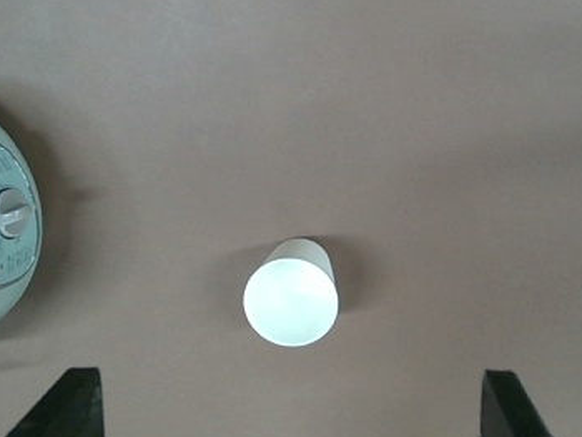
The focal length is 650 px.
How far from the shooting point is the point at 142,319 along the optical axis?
0.645 meters

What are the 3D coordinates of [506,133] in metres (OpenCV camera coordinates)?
(0.191, -0.075, 0.555)

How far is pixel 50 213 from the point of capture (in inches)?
24.54

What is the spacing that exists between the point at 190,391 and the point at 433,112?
14.22 inches

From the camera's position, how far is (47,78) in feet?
1.923

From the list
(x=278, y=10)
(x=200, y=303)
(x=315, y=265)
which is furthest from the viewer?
(x=200, y=303)

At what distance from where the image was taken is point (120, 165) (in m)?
0.602

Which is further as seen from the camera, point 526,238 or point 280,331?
point 526,238

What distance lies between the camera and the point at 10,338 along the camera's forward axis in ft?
2.184

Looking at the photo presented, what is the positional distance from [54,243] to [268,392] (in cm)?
25.2

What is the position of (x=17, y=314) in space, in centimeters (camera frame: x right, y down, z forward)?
(-26.6, 9.3, 65.8)

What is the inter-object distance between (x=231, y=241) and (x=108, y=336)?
0.523 ft

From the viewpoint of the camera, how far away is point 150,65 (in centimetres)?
57.3

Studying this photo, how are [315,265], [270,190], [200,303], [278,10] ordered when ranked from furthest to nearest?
[200,303] > [270,190] > [278,10] > [315,265]

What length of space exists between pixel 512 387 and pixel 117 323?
557mm

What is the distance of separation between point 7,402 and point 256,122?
1.277 feet

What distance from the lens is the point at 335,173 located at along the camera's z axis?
58.2cm

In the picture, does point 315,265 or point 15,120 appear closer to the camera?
point 315,265

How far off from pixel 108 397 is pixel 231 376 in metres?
0.128

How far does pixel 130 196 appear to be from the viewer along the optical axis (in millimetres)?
610

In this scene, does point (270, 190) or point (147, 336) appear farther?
point (147, 336)

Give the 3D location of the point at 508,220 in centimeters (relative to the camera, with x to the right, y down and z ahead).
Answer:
(19.8, 0.1, 57.7)

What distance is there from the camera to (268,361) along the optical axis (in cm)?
64.3
